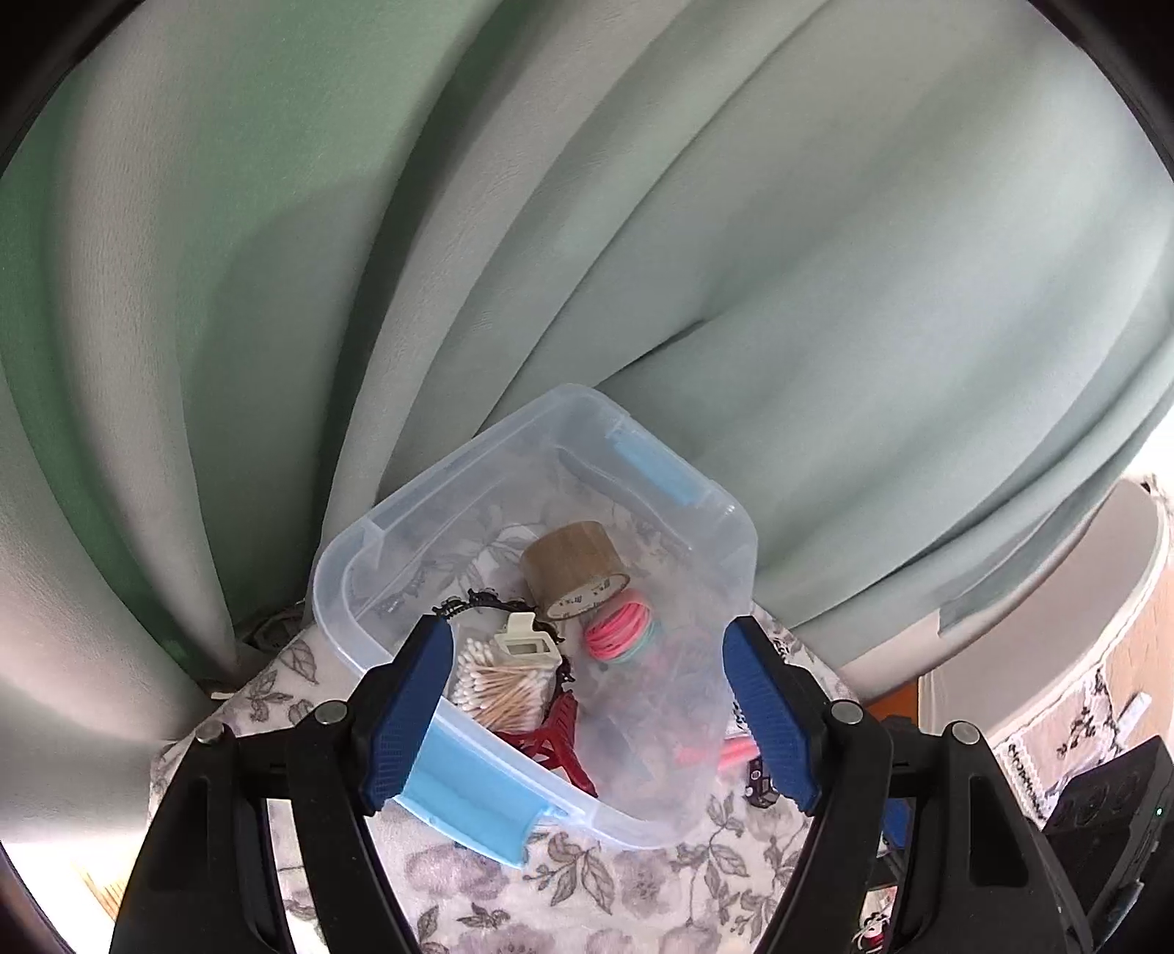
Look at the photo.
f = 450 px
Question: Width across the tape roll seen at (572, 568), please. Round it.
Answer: 3 inches

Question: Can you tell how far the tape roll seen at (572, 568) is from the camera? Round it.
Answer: 12 inches

